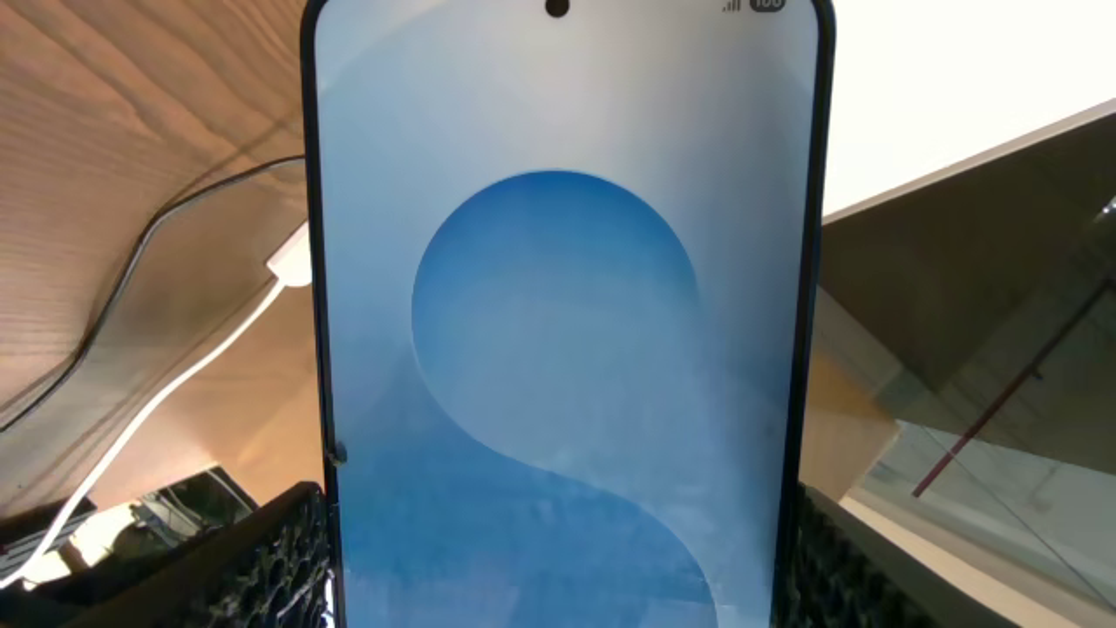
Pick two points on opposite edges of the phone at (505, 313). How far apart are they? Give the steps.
True size ~ 7.5 cm
Endpoints: (316, 313), (809, 313)
Apparent size = 809 - 316 = 493 px
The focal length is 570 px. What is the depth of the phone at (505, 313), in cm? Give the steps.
Depth = focal length * true size / apparent size = 570 * 7.5 / 493 = 8.7 cm
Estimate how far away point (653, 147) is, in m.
0.08
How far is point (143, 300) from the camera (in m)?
0.41
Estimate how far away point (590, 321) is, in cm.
8.6
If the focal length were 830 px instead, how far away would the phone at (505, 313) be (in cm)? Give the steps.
Depth = focal length * true size / apparent size = 830 * 7.5 / 493 = 12.6 cm
